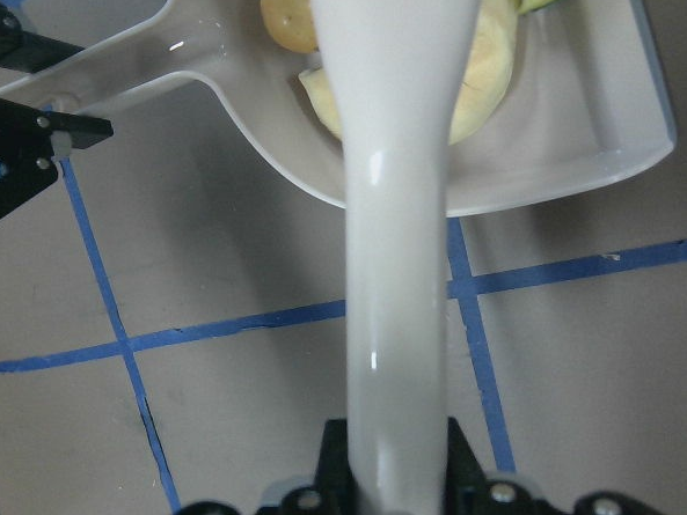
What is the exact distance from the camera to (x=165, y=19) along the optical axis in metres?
0.234

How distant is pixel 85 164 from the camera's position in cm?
35.1

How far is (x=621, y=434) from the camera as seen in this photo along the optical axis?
0.867ft

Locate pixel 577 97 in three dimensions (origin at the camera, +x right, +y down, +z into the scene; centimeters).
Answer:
(10.4, -7.1, 23.8)

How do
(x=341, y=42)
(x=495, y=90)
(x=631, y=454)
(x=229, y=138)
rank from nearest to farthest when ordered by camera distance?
(x=341, y=42), (x=495, y=90), (x=631, y=454), (x=229, y=138)

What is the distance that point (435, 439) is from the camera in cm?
12.3

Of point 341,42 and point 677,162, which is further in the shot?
point 677,162

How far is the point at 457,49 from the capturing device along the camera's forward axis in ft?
0.398

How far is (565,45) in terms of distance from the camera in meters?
0.235

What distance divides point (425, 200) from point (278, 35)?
150mm

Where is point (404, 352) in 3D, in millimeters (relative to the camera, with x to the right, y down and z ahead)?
(14, 21, 121)

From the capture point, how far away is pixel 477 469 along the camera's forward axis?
126 mm

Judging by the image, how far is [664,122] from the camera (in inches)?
9.04

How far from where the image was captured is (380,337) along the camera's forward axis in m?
0.122

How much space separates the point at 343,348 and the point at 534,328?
106 mm

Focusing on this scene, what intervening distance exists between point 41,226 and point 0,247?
1.86 inches

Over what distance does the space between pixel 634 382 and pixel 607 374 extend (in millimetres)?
12

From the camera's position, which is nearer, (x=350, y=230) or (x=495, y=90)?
(x=350, y=230)

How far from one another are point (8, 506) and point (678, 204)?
545mm

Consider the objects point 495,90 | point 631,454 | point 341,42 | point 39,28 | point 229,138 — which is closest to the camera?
point 341,42

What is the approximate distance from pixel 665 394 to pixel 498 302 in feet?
0.287

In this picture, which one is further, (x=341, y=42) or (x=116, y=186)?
(x=116, y=186)

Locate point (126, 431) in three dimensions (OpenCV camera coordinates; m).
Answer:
(-0.156, 0.125, 0.388)
